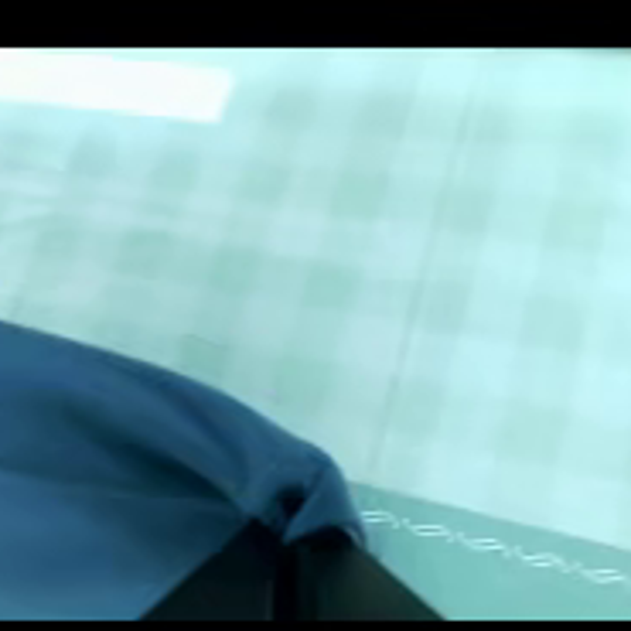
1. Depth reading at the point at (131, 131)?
I'd say 26.5 inches.
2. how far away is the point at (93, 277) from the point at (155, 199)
Looks like 3.2 inches.
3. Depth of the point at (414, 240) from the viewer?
The point at (414, 240) sits about 23.0 inches away.
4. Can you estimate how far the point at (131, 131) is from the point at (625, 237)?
About 15.8 inches apart.
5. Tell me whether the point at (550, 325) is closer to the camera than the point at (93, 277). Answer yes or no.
Yes
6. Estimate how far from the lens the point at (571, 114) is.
It's 23.7 inches away.
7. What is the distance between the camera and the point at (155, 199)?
Somewhere near 25.2 inches.
